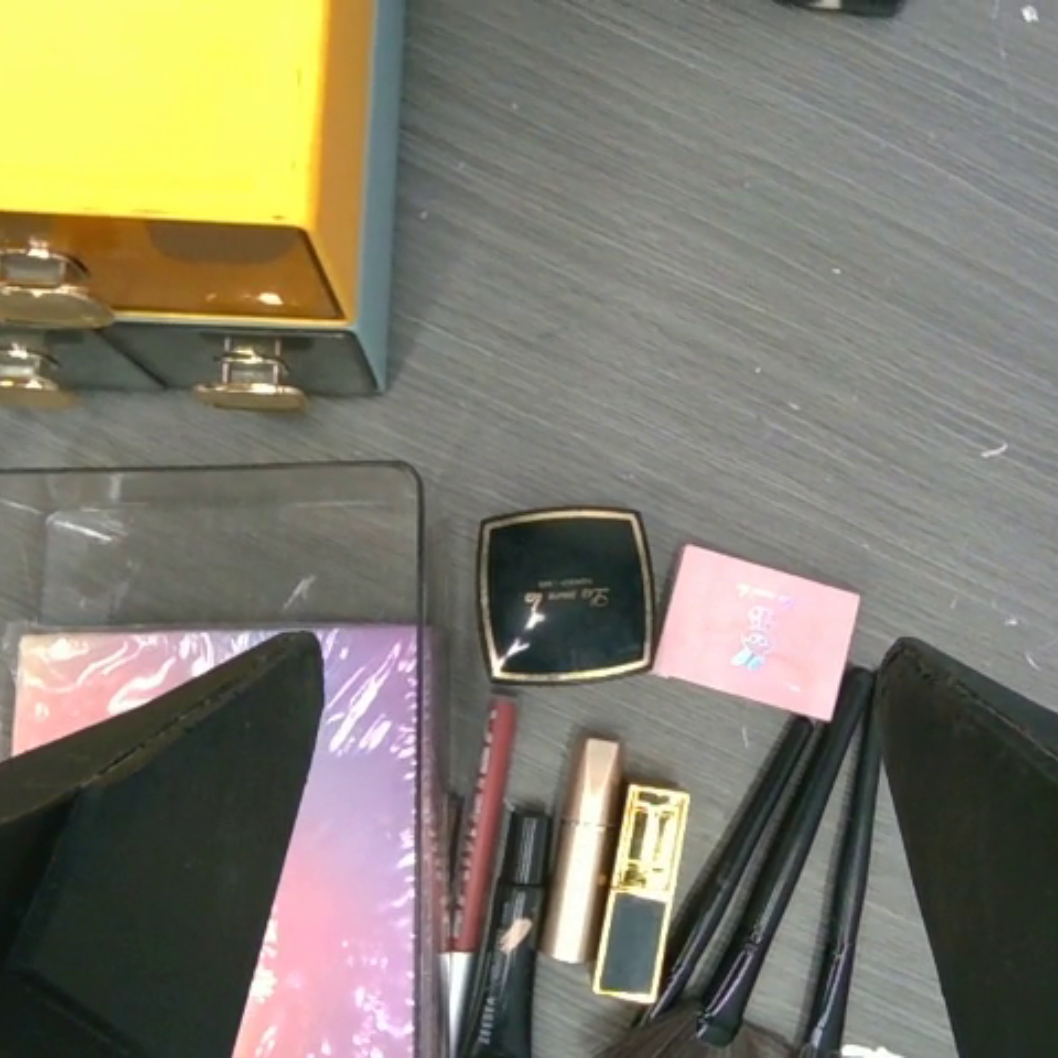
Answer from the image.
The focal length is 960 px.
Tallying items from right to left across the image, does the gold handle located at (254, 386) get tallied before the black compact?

No.

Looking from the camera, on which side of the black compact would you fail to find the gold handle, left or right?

Right.

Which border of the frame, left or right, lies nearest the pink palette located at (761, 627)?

Right.

